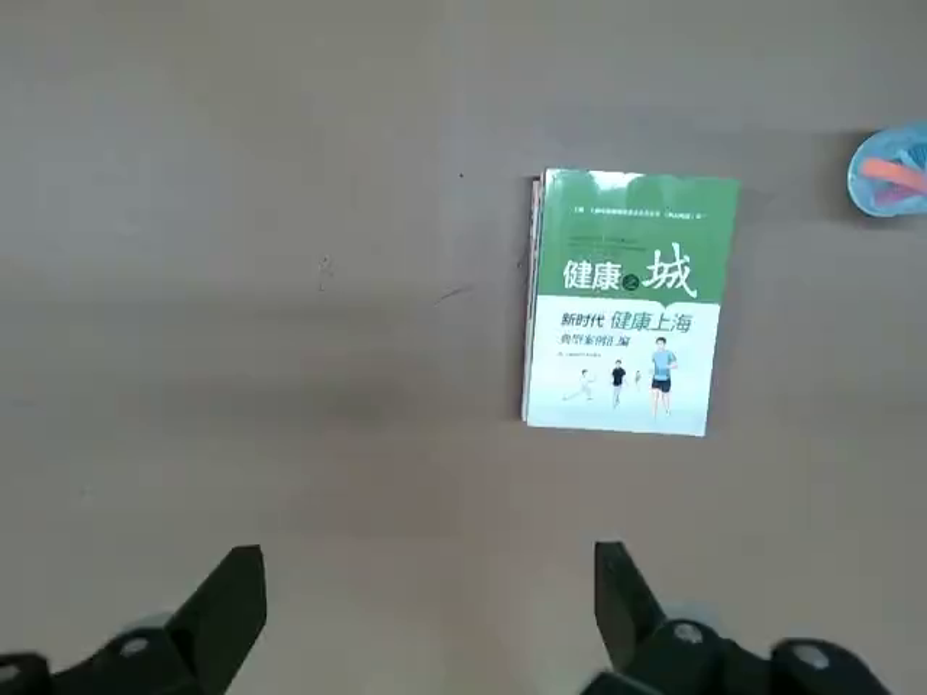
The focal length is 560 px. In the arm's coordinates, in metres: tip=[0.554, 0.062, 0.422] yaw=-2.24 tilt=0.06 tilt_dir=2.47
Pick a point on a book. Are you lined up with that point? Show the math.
Book: pixel (629, 246)
Spot straight below the gripper: (458, 330)
Offset right in the image ≈ 0.158 m
Offset up in the image ≈ 0.081 m
Image right, in the arm's axes = (cos(yaw), sin(yaw)) = (cos(-2.24), sin(-2.24)) = (-0.620, -0.784)
Image up, in the arm's axes = (-sin(yaw), cos(yaw)) = (0.784, -0.620)
Move = offset right × image right + offset up × image up = 0.158 × (-0.620, -0.784) + 0.081 × (0.784, -0.620) = (-0.034, -0.174) m
Goal = tip + move = (0.554, 0.062) + (-0.034, -0.174) = (0.520, -0.112) m
Length of the move = √((-0.034)² + (-0.174)²) = 0.177 m
Lined up (within 0.02 m)? 0.177 ≥ 0.02, so no
